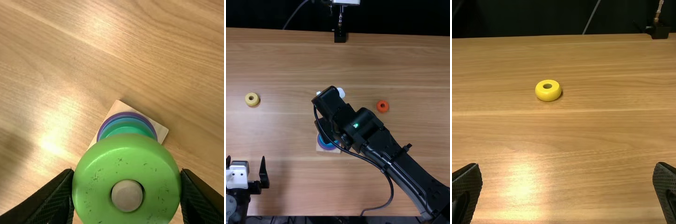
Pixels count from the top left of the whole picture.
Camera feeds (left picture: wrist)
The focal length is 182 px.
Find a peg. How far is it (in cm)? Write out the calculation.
Location: (126, 196)
Endpoints: (127, 179), (127, 212)
Span in pixels = 212 − 179 = 33 px
Physical span ≈ 1.5 cm
Distance = focal length × physical span ÷ span in pixels = 182 × 1.5 ÷ 33 = 8.3 cm
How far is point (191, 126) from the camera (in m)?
0.26
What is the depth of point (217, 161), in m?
0.27
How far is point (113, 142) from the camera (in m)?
0.09
